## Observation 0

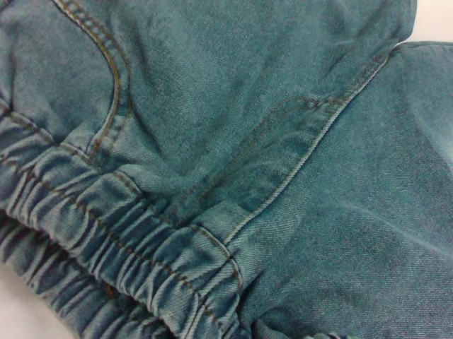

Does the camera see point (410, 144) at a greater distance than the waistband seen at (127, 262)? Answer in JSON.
{"answer": true}
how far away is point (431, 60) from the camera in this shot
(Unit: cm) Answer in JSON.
{"answer_cm": 35.7}
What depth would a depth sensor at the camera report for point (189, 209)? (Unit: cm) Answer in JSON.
{"answer_cm": 21.8}
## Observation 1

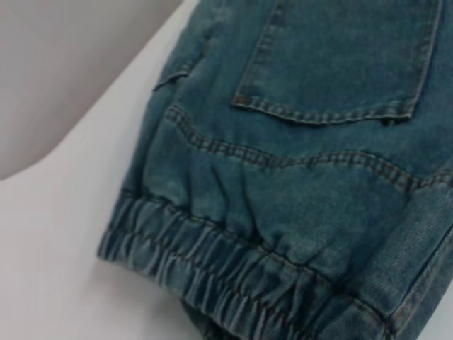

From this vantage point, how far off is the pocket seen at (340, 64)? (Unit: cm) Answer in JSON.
{"answer_cm": 28.9}
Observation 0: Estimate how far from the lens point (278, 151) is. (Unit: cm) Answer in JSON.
{"answer_cm": 25.6}
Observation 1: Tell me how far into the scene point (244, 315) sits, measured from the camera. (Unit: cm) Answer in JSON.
{"answer_cm": 21.9}
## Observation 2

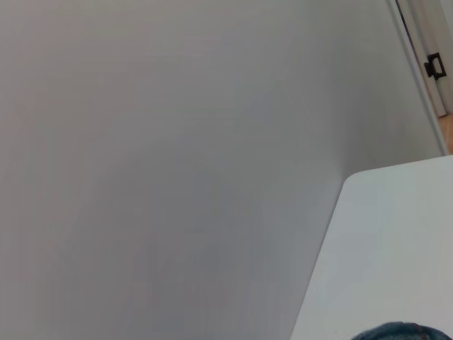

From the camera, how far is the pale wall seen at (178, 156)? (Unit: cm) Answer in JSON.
{"answer_cm": 47.5}
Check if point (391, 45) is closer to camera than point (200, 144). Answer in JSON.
{"answer": false}
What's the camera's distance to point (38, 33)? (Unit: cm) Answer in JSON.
{"answer_cm": 36.5}
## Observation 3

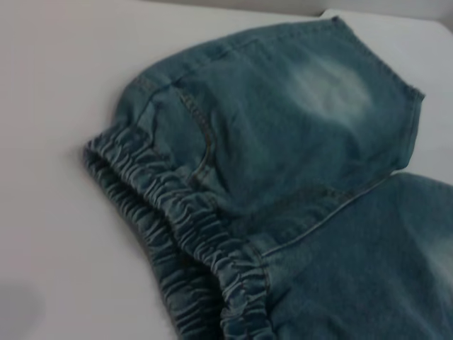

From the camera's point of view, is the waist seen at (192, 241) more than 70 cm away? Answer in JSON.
{"answer": false}
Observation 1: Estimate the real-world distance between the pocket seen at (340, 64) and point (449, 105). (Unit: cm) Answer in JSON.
{"answer_cm": 7.2}
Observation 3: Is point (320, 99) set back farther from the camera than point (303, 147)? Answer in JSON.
{"answer": true}
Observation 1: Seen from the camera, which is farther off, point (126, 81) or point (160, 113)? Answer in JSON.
{"answer": "point (126, 81)"}
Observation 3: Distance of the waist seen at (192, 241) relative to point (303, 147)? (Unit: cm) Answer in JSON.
{"answer_cm": 18.6}
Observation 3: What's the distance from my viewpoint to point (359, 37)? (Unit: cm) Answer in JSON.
{"answer_cm": 65.3}
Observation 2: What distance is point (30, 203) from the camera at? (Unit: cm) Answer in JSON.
{"answer_cm": 33.9}
